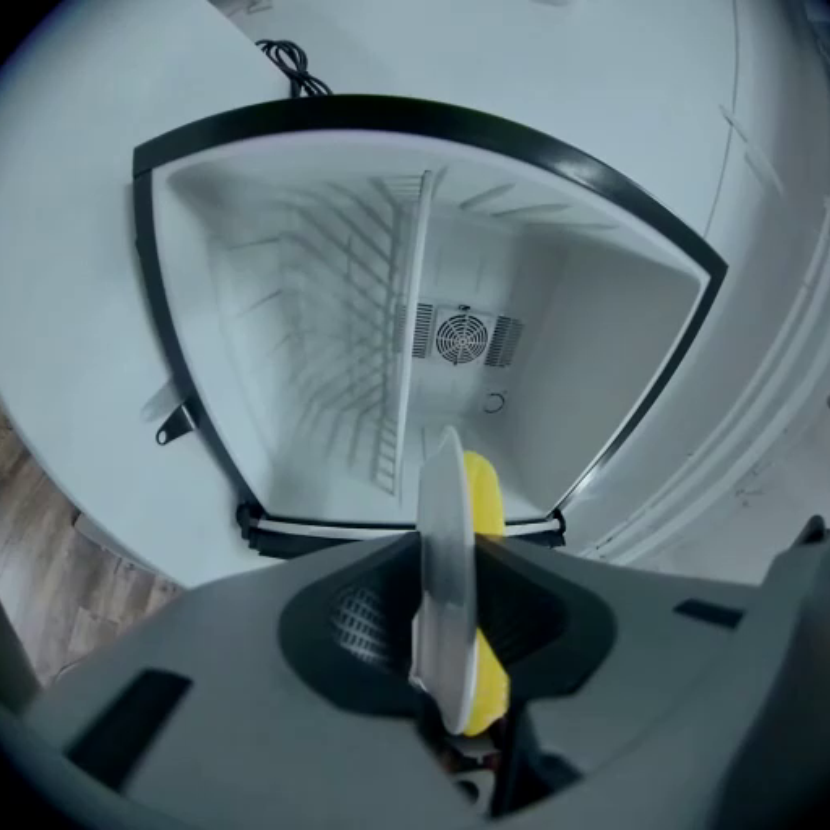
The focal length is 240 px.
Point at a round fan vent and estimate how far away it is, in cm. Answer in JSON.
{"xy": [459, 336], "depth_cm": 36.1}
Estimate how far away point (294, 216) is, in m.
0.222
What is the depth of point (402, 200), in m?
0.235
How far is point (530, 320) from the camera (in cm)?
36.5
